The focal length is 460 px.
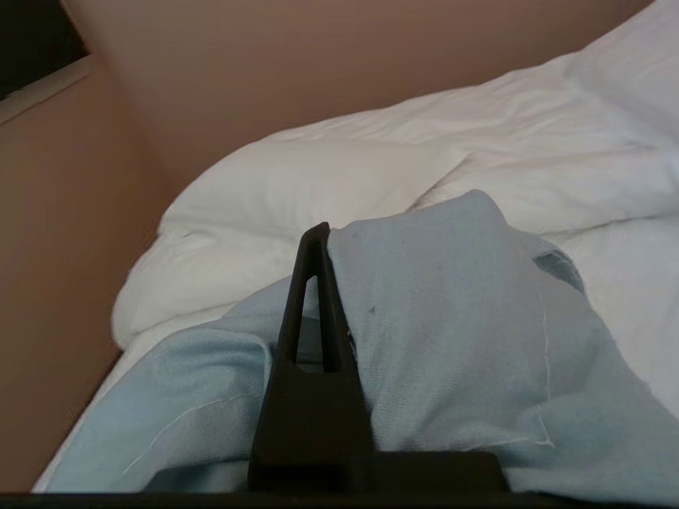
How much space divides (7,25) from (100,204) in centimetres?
78.1

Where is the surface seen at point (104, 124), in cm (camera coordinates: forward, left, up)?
(215.2, 115.3, 63.5)

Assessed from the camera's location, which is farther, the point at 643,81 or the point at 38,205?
the point at 38,205

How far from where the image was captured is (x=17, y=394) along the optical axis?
1588 millimetres

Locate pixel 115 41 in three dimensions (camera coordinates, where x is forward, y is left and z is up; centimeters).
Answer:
(211.0, 107.6, 102.3)

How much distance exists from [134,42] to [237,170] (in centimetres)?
138.9

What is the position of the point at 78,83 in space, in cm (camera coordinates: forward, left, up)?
(202.6, 121.2, 79.2)

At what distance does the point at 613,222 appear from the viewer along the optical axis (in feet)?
2.984

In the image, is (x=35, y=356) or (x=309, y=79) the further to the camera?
(x=309, y=79)

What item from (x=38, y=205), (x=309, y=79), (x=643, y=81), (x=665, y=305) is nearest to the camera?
(x=665, y=305)

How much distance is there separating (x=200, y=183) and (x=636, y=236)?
1025 mm

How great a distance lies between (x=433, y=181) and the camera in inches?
41.12

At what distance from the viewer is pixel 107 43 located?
2.117m

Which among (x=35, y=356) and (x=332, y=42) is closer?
(x=35, y=356)

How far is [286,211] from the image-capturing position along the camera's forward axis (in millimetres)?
1020

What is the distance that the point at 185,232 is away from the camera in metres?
1.273

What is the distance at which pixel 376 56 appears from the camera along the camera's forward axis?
204.8cm

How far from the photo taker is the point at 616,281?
801 mm

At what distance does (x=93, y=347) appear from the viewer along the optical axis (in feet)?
6.320

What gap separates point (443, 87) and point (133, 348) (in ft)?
5.653

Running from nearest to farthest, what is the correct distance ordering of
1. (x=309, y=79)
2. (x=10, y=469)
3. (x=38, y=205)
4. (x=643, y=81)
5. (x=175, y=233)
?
1. (x=643, y=81)
2. (x=175, y=233)
3. (x=10, y=469)
4. (x=38, y=205)
5. (x=309, y=79)

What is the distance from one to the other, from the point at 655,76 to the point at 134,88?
85.57 inches

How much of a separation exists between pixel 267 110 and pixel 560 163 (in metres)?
1.634
